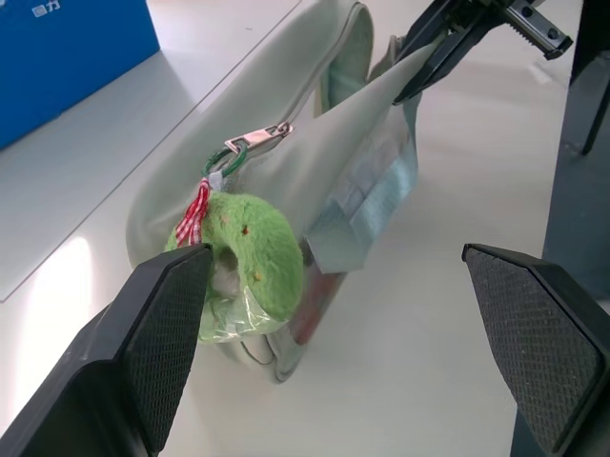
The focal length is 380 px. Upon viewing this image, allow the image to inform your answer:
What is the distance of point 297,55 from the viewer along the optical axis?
21.2cm

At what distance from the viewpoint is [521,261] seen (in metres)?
0.081

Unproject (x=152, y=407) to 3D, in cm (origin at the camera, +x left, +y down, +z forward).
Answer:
(2.7, 3.1, 6.6)

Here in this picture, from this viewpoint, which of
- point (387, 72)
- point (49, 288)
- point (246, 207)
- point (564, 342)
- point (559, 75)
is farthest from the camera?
point (559, 75)

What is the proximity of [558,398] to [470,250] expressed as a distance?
0.149 ft

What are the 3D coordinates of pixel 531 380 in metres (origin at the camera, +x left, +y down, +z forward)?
(-0.045, 0.030, 0.074)

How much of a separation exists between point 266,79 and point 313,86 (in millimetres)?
30

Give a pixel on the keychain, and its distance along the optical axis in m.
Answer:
(249, 257), 0.111 m

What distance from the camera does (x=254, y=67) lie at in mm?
201

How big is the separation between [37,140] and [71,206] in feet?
0.453

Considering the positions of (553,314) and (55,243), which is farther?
(55,243)

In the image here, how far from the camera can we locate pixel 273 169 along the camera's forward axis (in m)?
0.161

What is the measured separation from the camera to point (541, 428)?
70 mm

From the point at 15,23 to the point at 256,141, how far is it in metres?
0.388

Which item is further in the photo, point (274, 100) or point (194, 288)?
point (274, 100)

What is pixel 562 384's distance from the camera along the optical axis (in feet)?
0.215

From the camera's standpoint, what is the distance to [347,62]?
0.250 metres

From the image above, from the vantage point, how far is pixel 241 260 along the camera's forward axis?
0.372 feet
